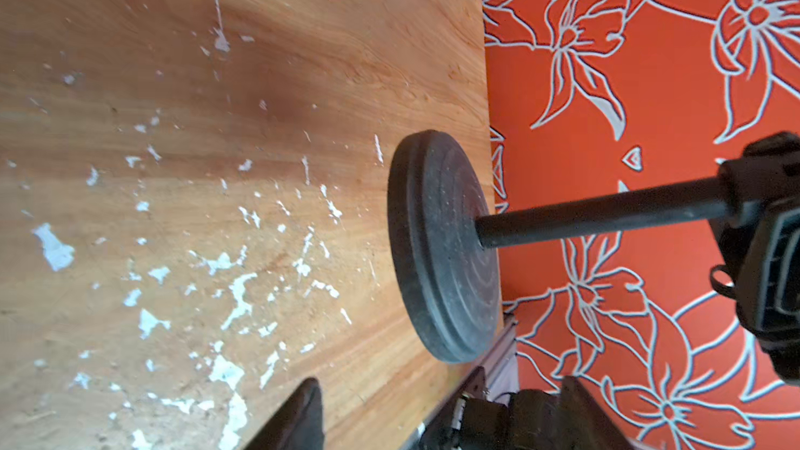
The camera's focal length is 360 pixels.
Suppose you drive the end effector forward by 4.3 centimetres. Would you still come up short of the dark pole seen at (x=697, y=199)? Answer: Yes
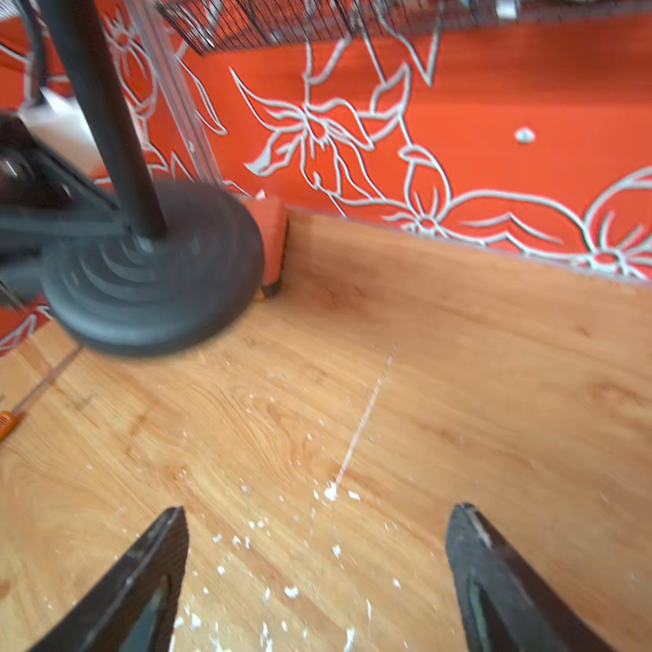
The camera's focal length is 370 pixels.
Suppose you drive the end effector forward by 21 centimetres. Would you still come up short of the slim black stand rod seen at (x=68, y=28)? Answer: No
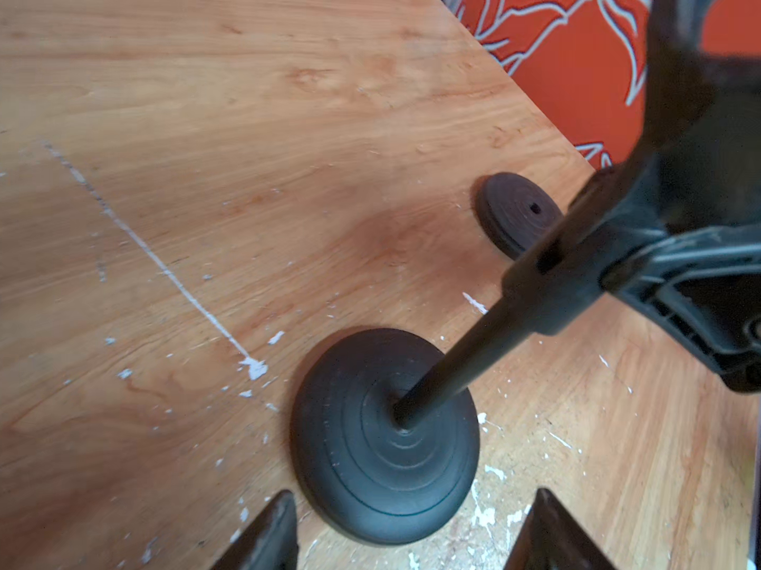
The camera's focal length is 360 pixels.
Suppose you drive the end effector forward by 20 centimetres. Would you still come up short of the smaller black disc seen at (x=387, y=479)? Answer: No
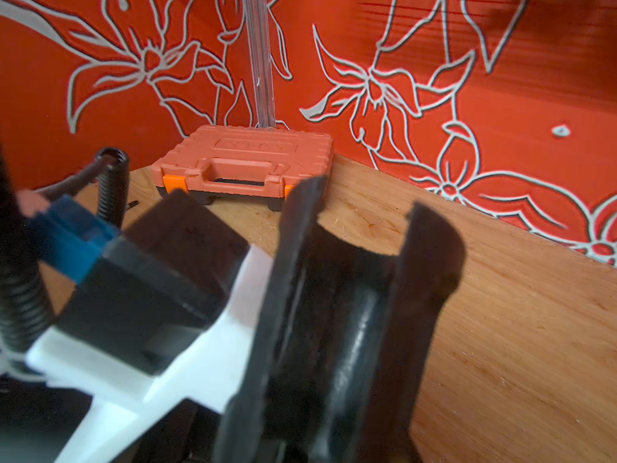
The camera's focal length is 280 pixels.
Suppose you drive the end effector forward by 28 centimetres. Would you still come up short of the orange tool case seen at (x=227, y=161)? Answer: Yes
